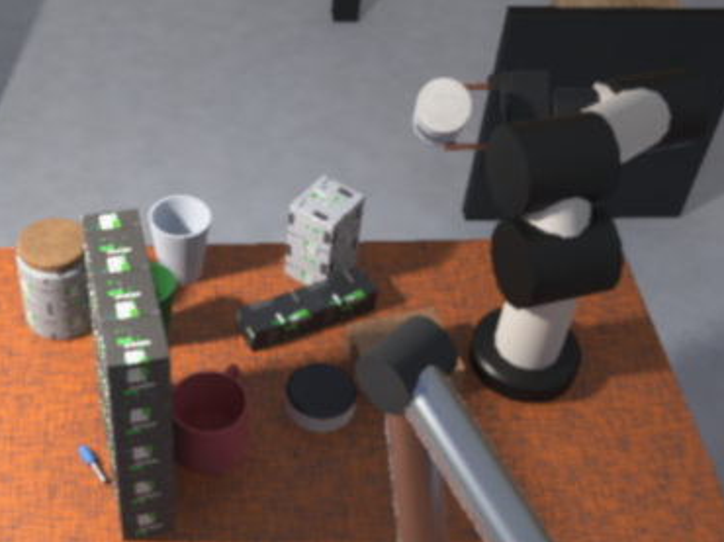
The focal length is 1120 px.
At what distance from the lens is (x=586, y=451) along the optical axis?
1.349 metres

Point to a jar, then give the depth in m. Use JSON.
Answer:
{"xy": [53, 278], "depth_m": 1.298}

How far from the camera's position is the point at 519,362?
138.0 cm

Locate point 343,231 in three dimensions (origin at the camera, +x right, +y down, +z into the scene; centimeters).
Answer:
(-2.4, -5.0, 143.2)

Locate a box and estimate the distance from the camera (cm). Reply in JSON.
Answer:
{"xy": [306, 310], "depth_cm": 140.9}

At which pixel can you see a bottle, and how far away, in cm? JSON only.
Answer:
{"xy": [441, 112], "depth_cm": 142.2}

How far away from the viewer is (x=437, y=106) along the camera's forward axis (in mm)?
1422

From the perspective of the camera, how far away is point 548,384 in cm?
137.0

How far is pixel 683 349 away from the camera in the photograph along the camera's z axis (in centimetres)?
243.7

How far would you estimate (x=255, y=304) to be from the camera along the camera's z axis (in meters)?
1.407

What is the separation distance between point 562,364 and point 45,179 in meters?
1.602

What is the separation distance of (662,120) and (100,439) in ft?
2.654

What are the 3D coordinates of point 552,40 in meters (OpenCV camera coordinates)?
(0.392, -0.475, 2.298)

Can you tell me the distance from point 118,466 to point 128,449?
0.094ft

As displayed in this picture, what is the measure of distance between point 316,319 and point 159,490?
1.152 ft

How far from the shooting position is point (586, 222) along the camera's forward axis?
1263mm

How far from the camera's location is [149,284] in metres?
1.061
